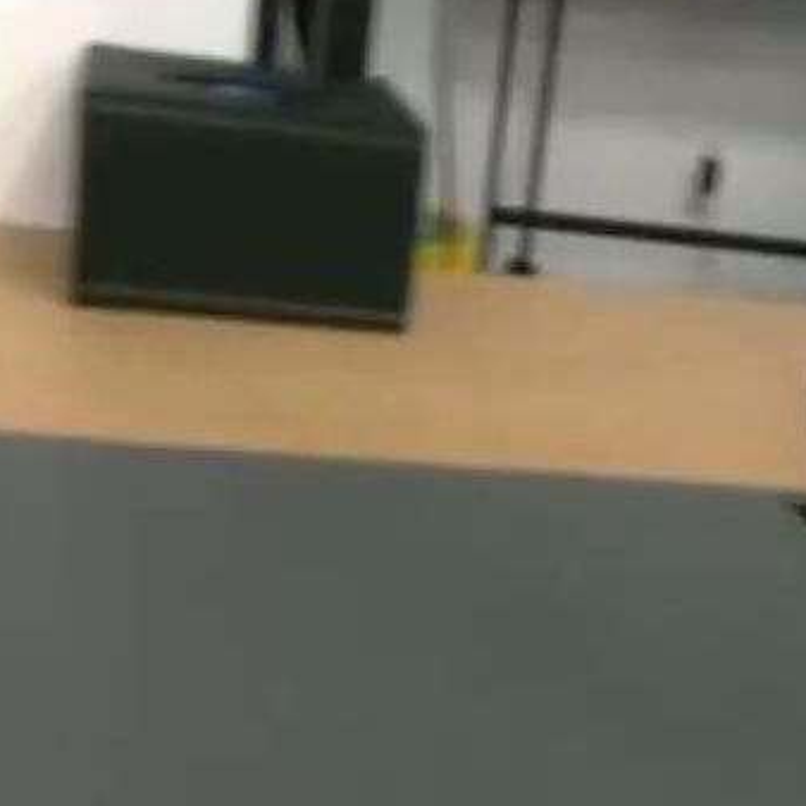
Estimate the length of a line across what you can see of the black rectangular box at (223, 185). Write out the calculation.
Actual span ~ 19.4 cm
Edges: (80, 173), (417, 202)
Span in pixels = sqrt((417 - 80)**2 + (202 - 173)**2) = 338 px
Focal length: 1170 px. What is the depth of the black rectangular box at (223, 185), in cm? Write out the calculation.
Distance = focal length * actual span / span in pixels = 1170 * 19.4 / 338 = 67.2 cm
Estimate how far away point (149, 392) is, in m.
0.594
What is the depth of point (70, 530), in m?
0.478
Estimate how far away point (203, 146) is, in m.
0.653
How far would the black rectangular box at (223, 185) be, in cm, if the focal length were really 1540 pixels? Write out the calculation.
Distance = focal length * actual span / span in pixels = 1540 * 19.4 / 338 = 88.4 cm
